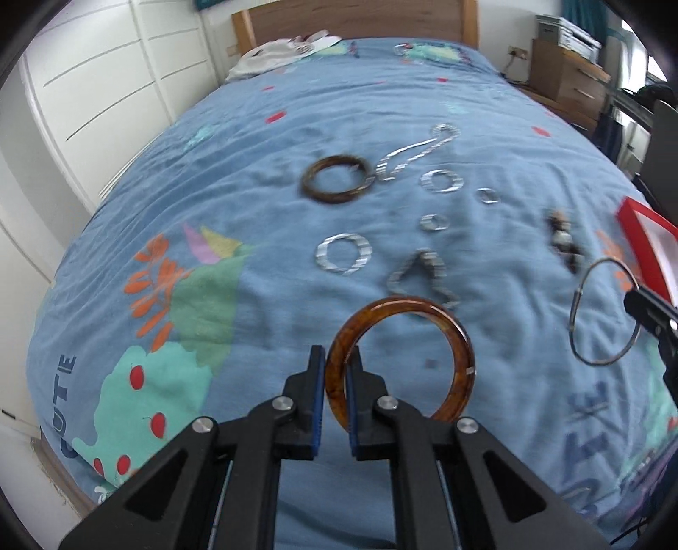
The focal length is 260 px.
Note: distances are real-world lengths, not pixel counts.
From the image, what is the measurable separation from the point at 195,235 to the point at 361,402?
0.816ft

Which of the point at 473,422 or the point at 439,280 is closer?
the point at 473,422

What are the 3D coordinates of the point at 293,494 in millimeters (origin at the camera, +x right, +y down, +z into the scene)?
(-25, 125, 116)

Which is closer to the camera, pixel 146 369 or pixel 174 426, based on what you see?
pixel 174 426

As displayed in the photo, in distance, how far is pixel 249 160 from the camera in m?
0.310

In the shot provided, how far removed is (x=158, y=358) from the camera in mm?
181

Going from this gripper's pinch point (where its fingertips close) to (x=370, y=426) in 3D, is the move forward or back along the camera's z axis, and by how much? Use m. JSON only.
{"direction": "back", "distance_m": 0.060}

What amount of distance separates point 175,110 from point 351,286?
1.570m

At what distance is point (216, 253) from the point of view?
0.229m

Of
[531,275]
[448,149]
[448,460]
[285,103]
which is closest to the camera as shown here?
[448,460]

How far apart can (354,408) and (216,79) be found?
2.179m

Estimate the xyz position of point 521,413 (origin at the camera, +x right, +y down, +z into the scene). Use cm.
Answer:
(12.1, 8.4, 12.2)

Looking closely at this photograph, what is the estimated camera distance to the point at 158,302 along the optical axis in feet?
0.690

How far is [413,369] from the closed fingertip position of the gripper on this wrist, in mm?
59

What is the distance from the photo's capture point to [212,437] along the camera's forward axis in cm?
5.8

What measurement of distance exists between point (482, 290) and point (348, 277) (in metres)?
0.103

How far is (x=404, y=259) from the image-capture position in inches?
7.85

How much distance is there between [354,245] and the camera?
21.3 cm

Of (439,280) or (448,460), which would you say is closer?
(448,460)

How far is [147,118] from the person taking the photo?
82.4cm

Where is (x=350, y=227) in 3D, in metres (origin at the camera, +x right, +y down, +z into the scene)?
(0.013, -0.050, 0.224)

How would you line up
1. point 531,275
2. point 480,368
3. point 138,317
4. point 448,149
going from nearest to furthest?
point 480,368
point 531,275
point 138,317
point 448,149

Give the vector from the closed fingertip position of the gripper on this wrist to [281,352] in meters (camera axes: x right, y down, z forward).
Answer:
(-0.037, 0.012, 0.043)

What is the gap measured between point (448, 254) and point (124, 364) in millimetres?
311

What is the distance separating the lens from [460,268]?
0.186 metres

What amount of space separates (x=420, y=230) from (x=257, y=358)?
16.6cm

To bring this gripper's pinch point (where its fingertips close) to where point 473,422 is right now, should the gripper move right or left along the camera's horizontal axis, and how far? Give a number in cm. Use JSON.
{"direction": "right", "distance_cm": 4.2}
